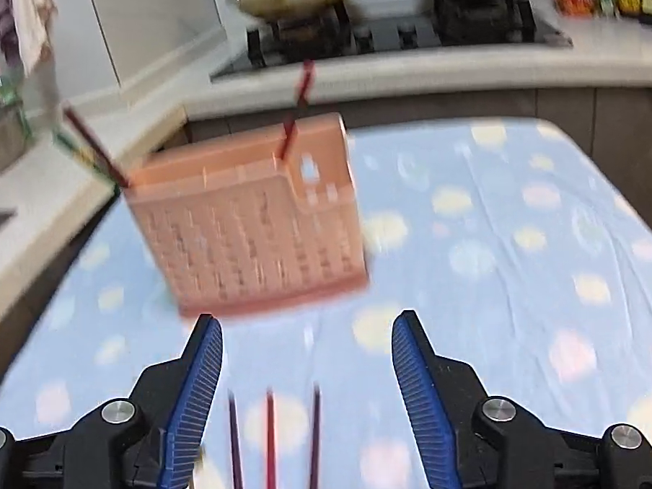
To pick up the pink perforated utensil holder, how wide is it across? Answer in cm. Leave out the unit. 18
What's the z-distance of the dark red chopstick near x=237, y=467 from the camera? Answer in cm. Leave out the unit. 28
How much is the distance from the dark red chopstick near x=237, y=467 to the pink perforated utensil holder near x=245, y=229? Answer in cm. Leave out the unit. 18
What's the depth to the pink perforated utensil holder? Answer in cm. Leave out the unit. 36
